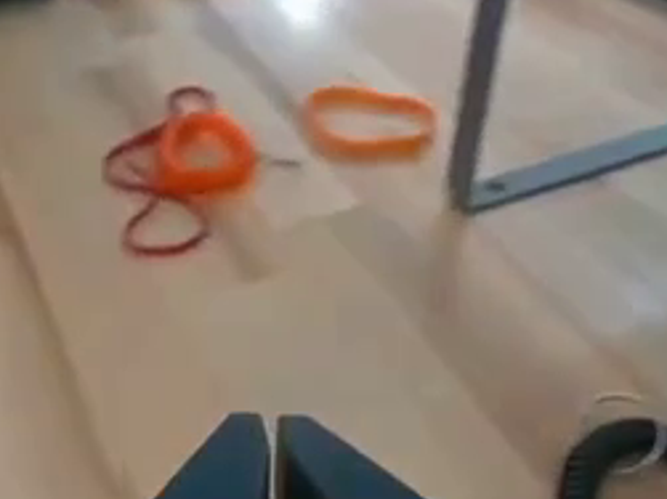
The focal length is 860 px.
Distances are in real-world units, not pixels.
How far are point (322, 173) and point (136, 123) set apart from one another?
9.9 centimetres

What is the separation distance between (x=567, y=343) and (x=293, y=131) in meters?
0.17

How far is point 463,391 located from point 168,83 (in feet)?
0.80

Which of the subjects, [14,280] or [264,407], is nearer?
[264,407]

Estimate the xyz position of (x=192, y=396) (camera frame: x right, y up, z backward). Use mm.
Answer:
(-46, -47, -270)

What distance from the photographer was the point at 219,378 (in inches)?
10.90

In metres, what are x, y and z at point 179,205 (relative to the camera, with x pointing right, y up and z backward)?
(-0.065, 0.018, -0.354)

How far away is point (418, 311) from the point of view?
0.31 m

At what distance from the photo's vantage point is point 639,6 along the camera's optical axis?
20.52 inches

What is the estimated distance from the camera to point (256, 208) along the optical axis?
0.35 meters

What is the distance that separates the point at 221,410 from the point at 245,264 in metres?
0.07

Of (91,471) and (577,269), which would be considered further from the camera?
(577,269)

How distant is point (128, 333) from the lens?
292 millimetres

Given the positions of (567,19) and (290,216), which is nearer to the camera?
(290,216)

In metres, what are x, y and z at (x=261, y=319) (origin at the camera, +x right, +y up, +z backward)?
(-0.026, -0.025, -0.300)

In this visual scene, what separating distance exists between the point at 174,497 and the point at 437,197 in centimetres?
29.6

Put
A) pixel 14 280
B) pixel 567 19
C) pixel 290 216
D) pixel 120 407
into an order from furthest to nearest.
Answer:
pixel 567 19, pixel 290 216, pixel 14 280, pixel 120 407

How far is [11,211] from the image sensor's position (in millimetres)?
349

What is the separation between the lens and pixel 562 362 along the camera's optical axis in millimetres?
290

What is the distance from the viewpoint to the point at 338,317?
0.994ft

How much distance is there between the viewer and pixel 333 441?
0.10 metres

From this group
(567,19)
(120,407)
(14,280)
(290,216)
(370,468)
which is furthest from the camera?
(567,19)

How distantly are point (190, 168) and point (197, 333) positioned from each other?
0.10 meters
